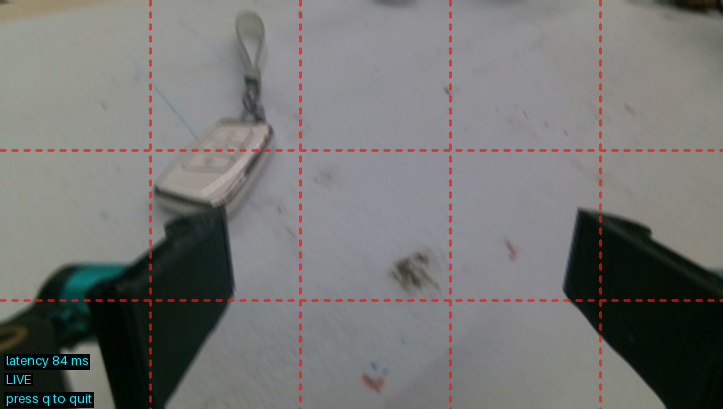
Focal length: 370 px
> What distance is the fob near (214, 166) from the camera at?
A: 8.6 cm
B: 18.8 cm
B
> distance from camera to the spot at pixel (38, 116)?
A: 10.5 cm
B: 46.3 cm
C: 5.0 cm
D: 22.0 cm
D
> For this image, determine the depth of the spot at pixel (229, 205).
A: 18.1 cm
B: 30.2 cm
A
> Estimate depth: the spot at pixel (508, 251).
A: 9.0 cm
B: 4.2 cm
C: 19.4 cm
C
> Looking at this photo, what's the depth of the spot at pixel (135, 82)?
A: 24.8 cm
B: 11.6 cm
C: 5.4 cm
A
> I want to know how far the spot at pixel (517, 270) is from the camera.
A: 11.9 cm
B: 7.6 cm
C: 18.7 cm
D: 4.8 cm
C
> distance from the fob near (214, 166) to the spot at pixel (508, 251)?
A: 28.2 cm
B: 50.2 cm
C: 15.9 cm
C
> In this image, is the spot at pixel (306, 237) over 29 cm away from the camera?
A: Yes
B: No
B
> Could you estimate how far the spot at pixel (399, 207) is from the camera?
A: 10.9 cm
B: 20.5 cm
B
